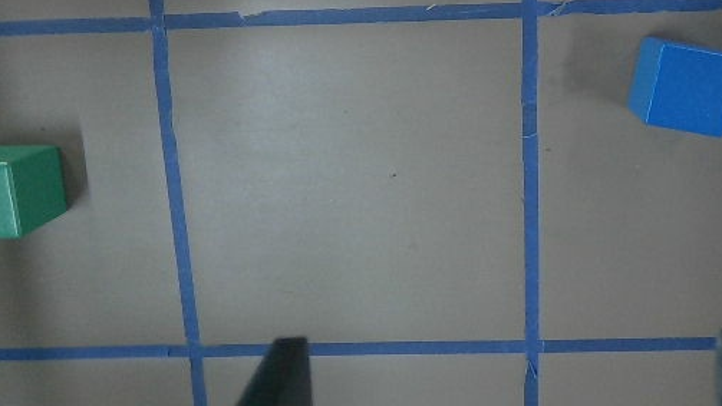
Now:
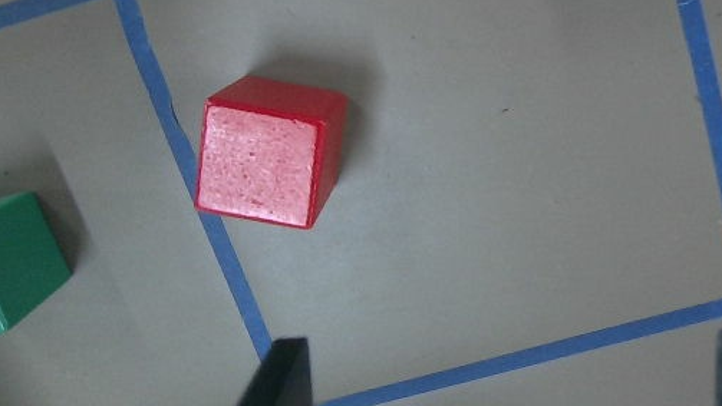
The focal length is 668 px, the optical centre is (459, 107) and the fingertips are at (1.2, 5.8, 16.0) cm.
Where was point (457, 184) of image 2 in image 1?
[350, 216]
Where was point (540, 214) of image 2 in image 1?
[401, 251]
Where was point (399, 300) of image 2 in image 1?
[290, 286]
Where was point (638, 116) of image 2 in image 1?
[480, 202]
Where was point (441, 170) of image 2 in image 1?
[341, 204]
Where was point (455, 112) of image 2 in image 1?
[360, 168]
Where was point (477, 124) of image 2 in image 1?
[373, 180]
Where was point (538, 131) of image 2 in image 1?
[413, 195]
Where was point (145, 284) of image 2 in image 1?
[117, 230]
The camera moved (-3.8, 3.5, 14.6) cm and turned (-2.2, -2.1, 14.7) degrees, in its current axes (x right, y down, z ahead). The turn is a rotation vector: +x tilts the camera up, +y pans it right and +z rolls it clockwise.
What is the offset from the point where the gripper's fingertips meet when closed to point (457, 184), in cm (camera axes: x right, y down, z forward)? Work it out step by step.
In image 1: (350, 216)
Lens distortion: small
With the camera's turn undone = (350, 216) rotated by (2.2, 2.1, -14.7) degrees = (403, 210)
Disparity in x = 403 - 457 = -54 px
Pixels from centre = 403 - 459 = -56 px
Depth = (focal length * move right - pixels from centre * move ahead) / disparity = (668 * (-3.8) - (-56) * 14.6) / (-54) = (-2538.4 - (-817.6)) / (-54) = -1720.8 / (-54) = 31.9 cm
Right of the camera = (x - centre x) * depth / focal length = (457 - 459) * 31.9 / 668 = -0.1 cm
Down from the camera = (y - centre y) * depth / focal length = (184 - 107) * 31.9 / 668 = 3.7 cm
Offset = (right, down, depth) - fingertips = (-0.1, 3.7, 31.9) - (1.2, 5.8, 16.0) = (-1.3, -2.1, 15.9) cm
If I closed now, would that point be between the fingertips? no
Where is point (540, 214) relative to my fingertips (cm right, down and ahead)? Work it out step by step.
In image 1: (401, 251)
Lens distortion: small
With the camera's turn undone = (401, 251) rotated by (2.2, 2.1, -14.7) degrees = (460, 231)
Disparity in x = 460 - 540 = -80 px
Pixels from centre = 460 - 459 = 1 px
Depth = (focal length * move right - pixels from centre * move ahead) / disparity = (668 * (-3.8) - 1 * 14.6) / (-80) = (-2538.4 - 14.6) / (-80) = -2553 / (-80) = 31.9 cm
Right of the camera = (x - centre x) * depth / focal length = (540 - 459) * 31.9 / 668 = 3.9 cm
Down from the camera = (y - centre y) * depth / focal length = (214 - 107) * 31.9 / 668 = 5.1 cm
Offset = (right, down, depth) - fingertips = (3.9, 5.1, 31.9) - (1.2, 5.8, 16.0) = (2.7, -0.7, 15.9) cm
If I closed now, would that point be between the fingertips? no
